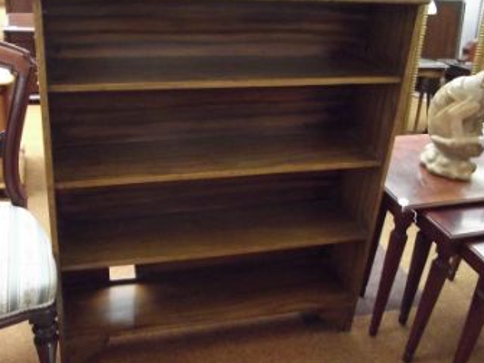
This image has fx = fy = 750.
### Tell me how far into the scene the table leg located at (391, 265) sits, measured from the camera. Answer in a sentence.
The camera is separated from the table leg located at (391, 265) by 1.98 m.

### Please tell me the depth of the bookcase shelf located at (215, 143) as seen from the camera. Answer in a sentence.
The distance between the camera and the bookcase shelf located at (215, 143) comes out to 1.89 m.

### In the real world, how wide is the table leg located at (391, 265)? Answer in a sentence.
The real-world width of the table leg located at (391, 265) is close to 0.04 m.

